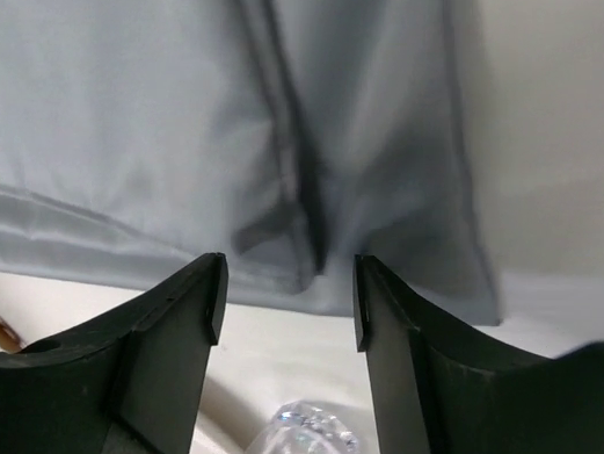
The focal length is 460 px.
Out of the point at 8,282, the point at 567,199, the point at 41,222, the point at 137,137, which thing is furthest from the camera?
the point at 8,282

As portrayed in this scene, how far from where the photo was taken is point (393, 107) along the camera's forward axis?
121mm

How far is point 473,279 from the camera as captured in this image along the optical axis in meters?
0.141

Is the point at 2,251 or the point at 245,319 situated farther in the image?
the point at 2,251

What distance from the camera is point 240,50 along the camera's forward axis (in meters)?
0.132

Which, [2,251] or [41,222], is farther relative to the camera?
[2,251]

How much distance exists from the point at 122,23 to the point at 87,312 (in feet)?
0.683

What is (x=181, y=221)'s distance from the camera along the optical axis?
0.616 ft

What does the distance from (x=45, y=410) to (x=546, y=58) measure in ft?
0.378

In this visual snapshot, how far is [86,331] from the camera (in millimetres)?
86

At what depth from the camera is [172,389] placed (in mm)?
104

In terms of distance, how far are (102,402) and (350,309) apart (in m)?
0.116

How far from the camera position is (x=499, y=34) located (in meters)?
0.103

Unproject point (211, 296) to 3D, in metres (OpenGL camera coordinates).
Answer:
(-0.028, -0.021, -0.141)

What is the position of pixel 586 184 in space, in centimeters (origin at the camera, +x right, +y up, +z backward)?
(7.1, 1.1, -11.2)

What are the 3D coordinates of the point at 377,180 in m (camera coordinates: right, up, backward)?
(0.023, 0.014, -0.137)

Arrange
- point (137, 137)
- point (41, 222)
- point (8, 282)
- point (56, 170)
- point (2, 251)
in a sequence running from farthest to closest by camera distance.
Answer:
point (8, 282) → point (2, 251) → point (41, 222) → point (56, 170) → point (137, 137)

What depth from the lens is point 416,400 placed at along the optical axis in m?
0.075

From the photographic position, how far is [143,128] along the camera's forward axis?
0.172m

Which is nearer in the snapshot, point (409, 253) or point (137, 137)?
point (409, 253)

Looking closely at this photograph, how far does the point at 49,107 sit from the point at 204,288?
0.126 metres

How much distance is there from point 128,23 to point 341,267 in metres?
0.112

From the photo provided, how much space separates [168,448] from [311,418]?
0.146m
